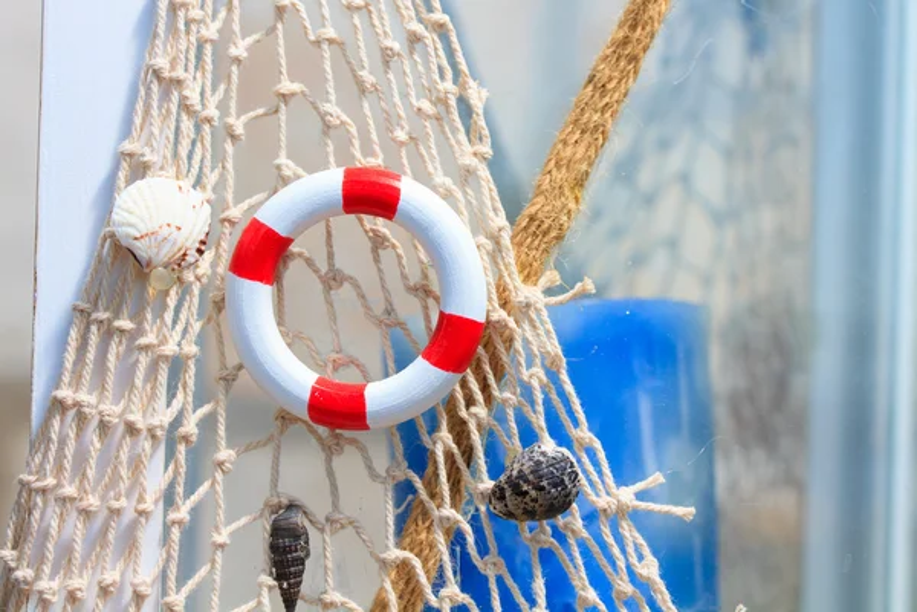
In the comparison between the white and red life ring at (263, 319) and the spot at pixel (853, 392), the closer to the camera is the white and red life ring at (263, 319).
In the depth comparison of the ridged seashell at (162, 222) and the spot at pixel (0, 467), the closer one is the ridged seashell at (162, 222).
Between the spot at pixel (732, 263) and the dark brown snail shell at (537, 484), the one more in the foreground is the dark brown snail shell at (537, 484).
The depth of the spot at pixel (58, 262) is 0.48 metres.
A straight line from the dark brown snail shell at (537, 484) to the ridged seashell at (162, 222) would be 0.16 metres long.
